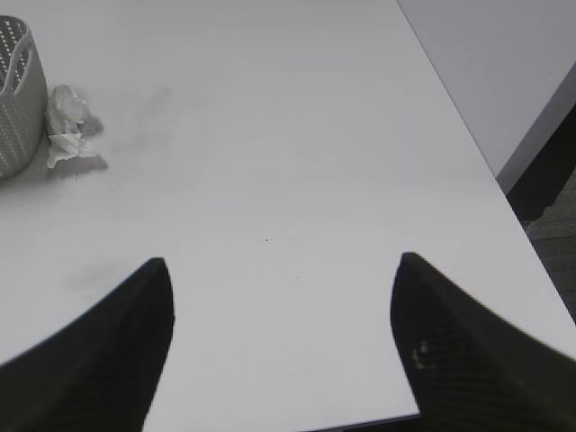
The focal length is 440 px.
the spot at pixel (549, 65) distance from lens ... 385 mm.
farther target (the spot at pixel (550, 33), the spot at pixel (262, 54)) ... The spot at pixel (262, 54).
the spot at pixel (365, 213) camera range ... 416 mm.
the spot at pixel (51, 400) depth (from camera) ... 60 mm.
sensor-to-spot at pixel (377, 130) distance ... 494 mm.
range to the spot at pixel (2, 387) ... 64 mm.
